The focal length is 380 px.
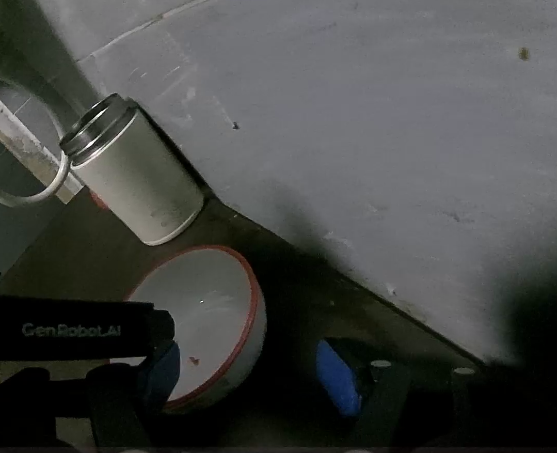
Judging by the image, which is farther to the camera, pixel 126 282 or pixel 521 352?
pixel 126 282

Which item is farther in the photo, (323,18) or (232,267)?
(232,267)

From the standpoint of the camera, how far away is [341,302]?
173mm

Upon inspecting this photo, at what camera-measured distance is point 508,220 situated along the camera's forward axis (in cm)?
6.9

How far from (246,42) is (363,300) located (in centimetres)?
12.2

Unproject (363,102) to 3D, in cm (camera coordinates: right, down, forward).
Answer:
(1.8, -2.7, 7.9)

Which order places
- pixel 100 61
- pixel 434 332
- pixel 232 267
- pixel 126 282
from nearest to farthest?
pixel 434 332, pixel 232 267, pixel 100 61, pixel 126 282

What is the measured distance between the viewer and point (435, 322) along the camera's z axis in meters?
0.138

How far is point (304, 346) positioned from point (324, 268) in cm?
4.3

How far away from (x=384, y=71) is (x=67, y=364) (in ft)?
0.911

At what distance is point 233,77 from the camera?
0.113 metres

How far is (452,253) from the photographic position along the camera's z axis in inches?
3.78

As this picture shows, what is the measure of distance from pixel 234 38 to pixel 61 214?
0.448m

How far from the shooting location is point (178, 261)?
175 millimetres

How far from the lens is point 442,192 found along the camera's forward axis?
8.1 cm

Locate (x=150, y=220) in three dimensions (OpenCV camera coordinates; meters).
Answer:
(-0.090, -0.005, 0.261)

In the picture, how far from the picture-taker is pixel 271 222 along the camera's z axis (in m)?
0.214

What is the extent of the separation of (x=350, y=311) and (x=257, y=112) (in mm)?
96

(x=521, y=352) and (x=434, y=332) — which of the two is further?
(x=434, y=332)

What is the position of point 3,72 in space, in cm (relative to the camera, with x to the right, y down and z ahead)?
(-40.6, -24.5, 43.5)

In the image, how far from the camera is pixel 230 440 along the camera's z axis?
0.149 metres

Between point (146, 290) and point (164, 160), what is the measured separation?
0.351ft

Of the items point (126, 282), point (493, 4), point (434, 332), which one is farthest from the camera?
point (126, 282)
